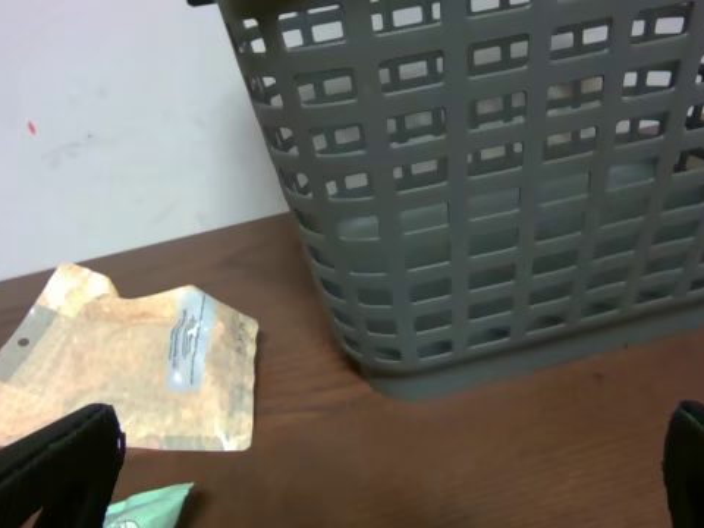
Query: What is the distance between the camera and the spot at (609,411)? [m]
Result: 0.288 m
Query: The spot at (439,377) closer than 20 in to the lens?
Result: Yes
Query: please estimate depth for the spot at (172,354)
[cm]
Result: 34.5 cm
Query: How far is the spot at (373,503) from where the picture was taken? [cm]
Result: 26.0 cm
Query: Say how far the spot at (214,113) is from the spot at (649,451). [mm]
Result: 520 mm
